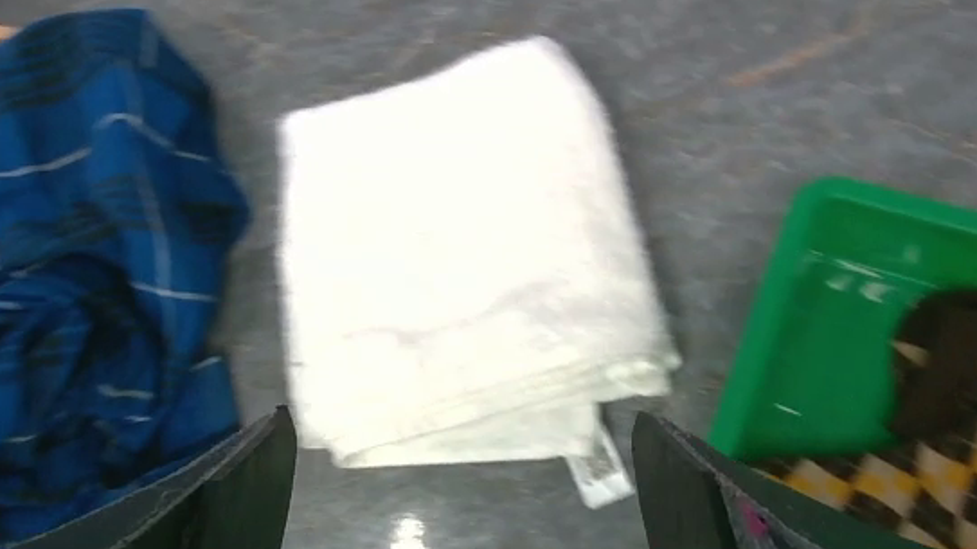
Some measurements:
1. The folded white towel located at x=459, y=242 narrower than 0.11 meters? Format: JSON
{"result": false}
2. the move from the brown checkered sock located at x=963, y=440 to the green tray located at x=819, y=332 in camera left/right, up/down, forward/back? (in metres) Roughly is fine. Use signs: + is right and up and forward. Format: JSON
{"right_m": -0.05, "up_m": 0.05, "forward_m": 0.05}
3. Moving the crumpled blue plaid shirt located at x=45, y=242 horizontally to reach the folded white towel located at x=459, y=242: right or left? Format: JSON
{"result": "right"}
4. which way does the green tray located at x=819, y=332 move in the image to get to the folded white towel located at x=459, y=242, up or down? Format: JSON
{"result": "up"}
